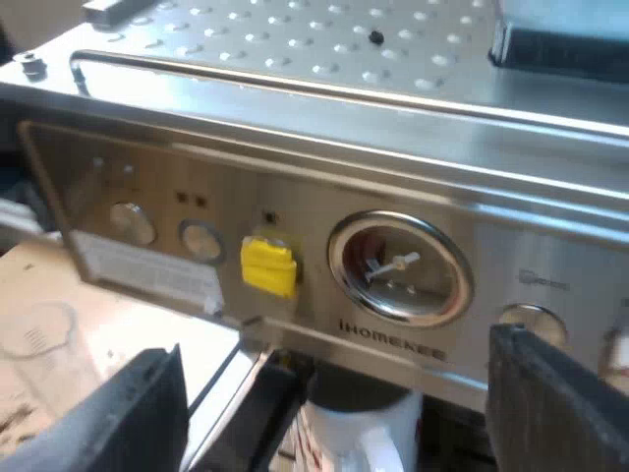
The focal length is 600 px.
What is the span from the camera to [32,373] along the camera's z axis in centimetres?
53.2

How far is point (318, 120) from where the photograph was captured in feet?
0.598

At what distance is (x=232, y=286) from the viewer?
22.7 cm

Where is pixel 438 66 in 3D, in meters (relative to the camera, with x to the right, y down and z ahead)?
(0.041, -0.064, 0.214)

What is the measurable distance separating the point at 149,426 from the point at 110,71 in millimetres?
162

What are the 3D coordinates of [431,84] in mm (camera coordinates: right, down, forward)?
(37, -55, 203)

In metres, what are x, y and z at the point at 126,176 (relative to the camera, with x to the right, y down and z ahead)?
(-0.069, -0.025, 0.211)

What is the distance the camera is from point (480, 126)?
17.7 cm

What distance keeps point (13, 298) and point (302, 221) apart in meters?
0.518

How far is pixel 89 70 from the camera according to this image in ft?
0.728

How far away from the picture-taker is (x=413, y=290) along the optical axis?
0.192m

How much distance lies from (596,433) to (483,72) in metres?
0.154

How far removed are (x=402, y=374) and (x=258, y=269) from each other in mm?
64

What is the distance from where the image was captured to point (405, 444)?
12.95 inches

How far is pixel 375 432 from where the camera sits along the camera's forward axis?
0.305m

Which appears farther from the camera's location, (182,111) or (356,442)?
(356,442)

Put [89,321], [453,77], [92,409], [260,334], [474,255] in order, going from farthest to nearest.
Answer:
[89,321]
[260,334]
[453,77]
[474,255]
[92,409]

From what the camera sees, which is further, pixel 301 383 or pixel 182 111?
pixel 301 383

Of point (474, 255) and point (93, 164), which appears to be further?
point (93, 164)

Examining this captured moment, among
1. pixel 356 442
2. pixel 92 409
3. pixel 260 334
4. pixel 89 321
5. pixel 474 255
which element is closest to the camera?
pixel 92 409

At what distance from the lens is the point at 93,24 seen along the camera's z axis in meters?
0.256

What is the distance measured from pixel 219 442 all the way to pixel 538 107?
0.573 ft

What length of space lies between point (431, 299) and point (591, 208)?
57 millimetres
